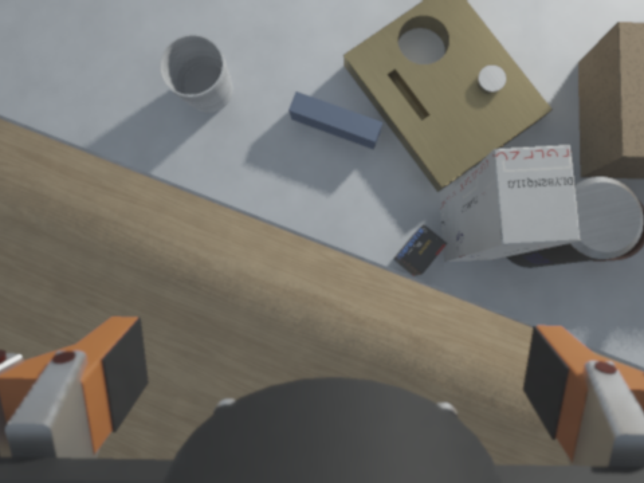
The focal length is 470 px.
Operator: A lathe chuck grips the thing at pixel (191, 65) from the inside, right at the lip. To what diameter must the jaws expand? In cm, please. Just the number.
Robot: 5
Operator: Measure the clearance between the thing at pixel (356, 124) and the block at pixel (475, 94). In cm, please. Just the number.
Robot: 1
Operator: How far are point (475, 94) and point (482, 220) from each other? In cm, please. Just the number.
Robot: 17
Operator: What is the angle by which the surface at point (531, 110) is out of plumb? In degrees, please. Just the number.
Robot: 90
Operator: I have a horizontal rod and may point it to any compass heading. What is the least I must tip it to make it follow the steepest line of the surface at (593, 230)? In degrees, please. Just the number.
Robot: 0
